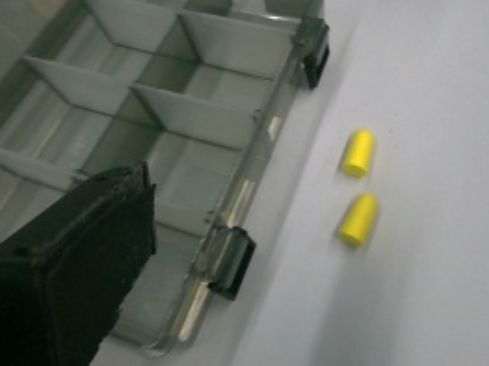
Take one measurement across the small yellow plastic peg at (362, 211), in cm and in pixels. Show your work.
True size: about 2.6 cm
Opposite edges: (346, 244), (371, 194)
Size in pixels = sqrt((371 - 346)^2 + (244 - 194)^2) = 56 px
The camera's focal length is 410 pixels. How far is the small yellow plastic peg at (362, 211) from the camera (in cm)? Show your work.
Depth = focal length * true size / size in pixels = 410 * 2.6 / 56 = 19.0 cm
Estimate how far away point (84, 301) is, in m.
0.065
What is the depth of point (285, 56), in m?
0.193
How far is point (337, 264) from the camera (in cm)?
18.7
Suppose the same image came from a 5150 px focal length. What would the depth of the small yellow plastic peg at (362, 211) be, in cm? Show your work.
Depth = focal length * true size / size in pixels = 5150 * 2.6 / 56 = 239.1 cm
